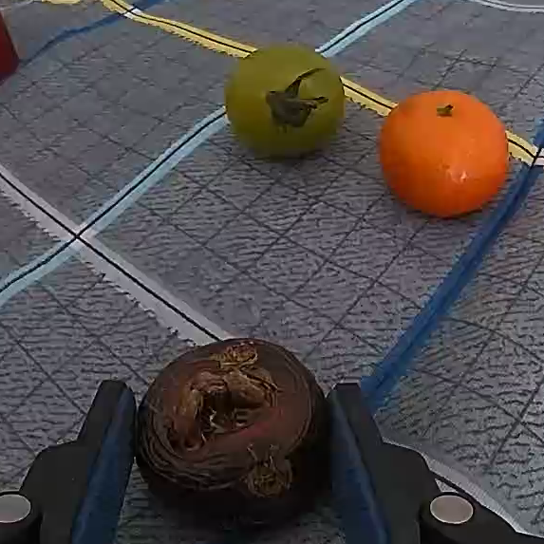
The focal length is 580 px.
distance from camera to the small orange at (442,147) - 145 mm.
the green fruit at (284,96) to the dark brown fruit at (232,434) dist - 103 mm.
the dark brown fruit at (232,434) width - 38 mm.
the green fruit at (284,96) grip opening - 37 mm.
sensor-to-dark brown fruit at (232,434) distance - 106 mm.
